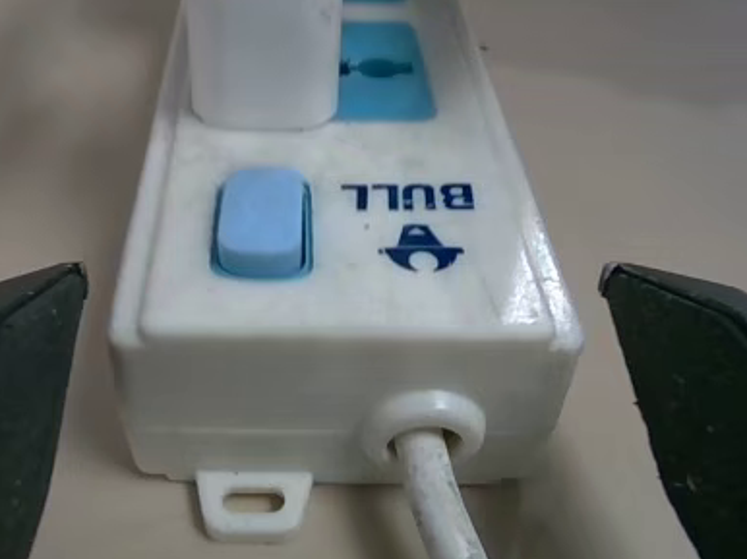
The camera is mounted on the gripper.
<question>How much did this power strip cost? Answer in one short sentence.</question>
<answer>I can't tell its price from the photo.</answer>
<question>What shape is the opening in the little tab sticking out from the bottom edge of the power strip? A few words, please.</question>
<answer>An elongated, rounded slot</answer>
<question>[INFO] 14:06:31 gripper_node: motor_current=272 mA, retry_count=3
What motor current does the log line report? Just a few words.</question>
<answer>272 mA</answer>
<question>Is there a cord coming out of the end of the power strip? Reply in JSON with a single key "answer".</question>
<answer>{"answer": "yes"}</answer>
